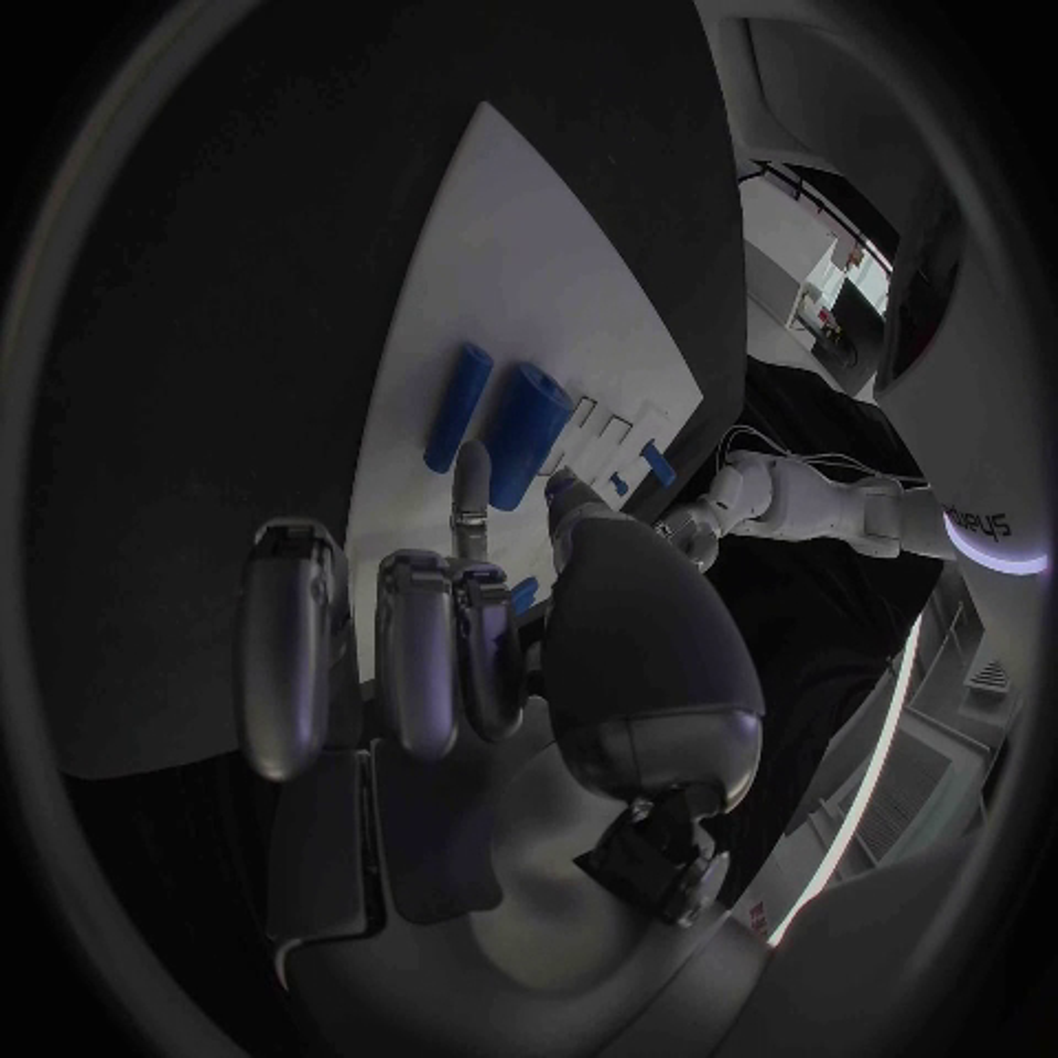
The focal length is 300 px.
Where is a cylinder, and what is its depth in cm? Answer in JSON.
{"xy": [534, 408], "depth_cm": 13.2}
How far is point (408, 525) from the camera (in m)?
0.169
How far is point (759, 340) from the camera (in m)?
1.111
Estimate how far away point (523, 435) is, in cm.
13.9
